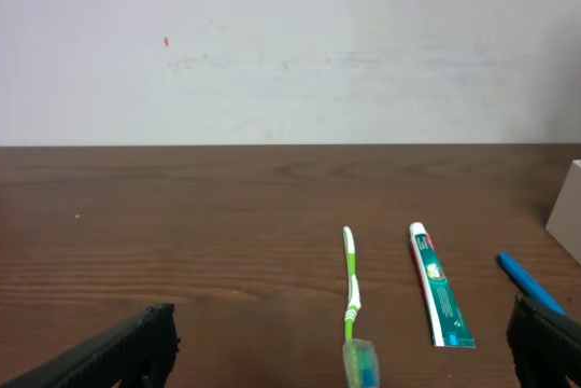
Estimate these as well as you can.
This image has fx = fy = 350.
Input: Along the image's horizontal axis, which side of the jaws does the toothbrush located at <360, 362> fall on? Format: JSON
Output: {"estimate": "right"}
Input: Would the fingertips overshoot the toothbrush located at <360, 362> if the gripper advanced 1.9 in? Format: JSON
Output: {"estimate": false}
